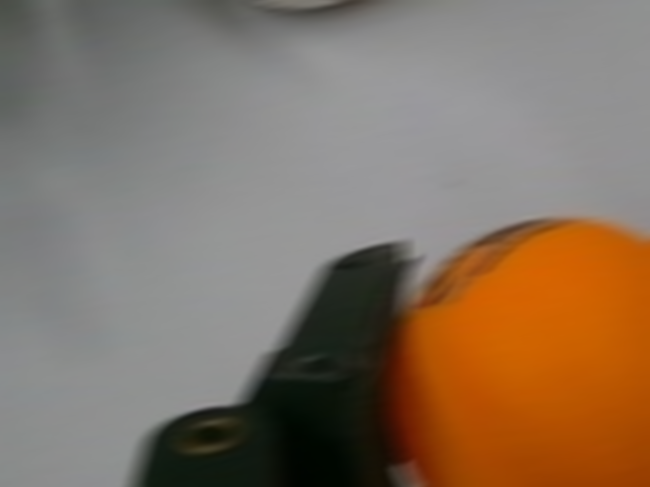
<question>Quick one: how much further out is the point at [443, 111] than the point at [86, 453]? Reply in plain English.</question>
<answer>The additional distance from the camera to the point at [443, 111], beyond the point at [86, 453], is 1.2 in.</answer>
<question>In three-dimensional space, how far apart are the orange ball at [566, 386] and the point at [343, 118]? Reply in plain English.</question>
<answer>The real-world distance between the orange ball at [566, 386] and the point at [343, 118] is approximately 6.0 in.</answer>
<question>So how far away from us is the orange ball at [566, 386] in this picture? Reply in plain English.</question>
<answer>Along the camera's viewing axis, the orange ball at [566, 386] is 2.4 in out.</answer>
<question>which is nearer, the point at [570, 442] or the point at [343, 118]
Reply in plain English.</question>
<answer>For the point at [570, 442] versus the point at [343, 118], closer to the camera is the point at [570, 442].</answer>
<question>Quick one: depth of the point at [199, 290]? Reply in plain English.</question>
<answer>From where the picture was taken, the point at [199, 290] is about 7.2 in away.</answer>
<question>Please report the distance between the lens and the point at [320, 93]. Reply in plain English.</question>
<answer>The picture puts the point at [320, 93] at a depth of 8.3 in.</answer>
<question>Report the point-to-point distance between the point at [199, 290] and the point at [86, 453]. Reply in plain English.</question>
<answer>Measured point to point, the point at [199, 290] and the point at [86, 453] are 1.6 in apart.</answer>
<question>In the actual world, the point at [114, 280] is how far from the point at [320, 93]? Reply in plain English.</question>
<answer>The distance separating the point at [114, 280] and the point at [320, 93] is roughly 2.8 in.</answer>
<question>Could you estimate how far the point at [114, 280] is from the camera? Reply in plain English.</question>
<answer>By my estimate, the point at [114, 280] is 7.6 in from the camera.</answer>
